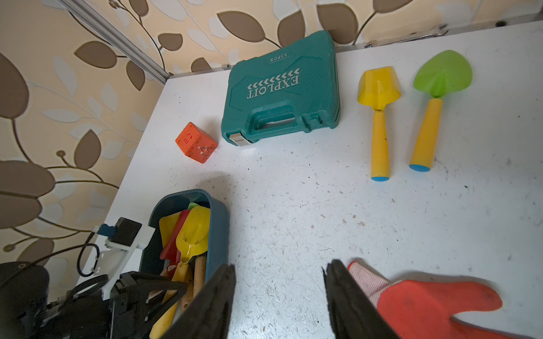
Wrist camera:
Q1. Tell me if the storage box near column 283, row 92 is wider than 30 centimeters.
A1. no

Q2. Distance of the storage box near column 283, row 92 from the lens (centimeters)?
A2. 36.4 centimeters

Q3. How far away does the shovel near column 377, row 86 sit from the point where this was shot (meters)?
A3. 0.324 meters

